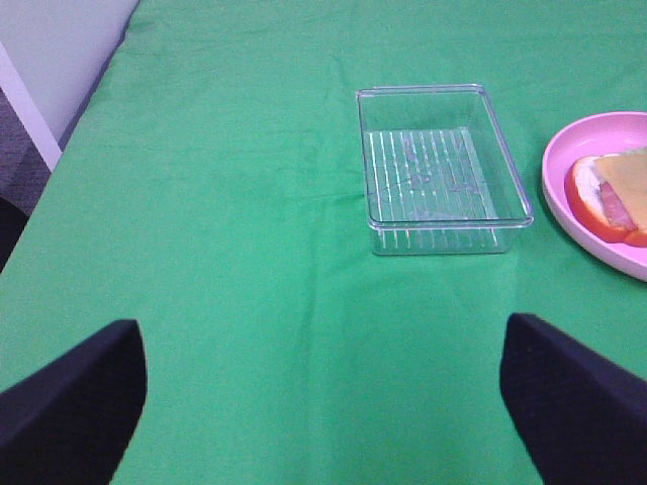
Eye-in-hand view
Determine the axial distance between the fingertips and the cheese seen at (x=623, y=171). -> 343 millimetres.
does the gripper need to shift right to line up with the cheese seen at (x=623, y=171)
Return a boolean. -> True
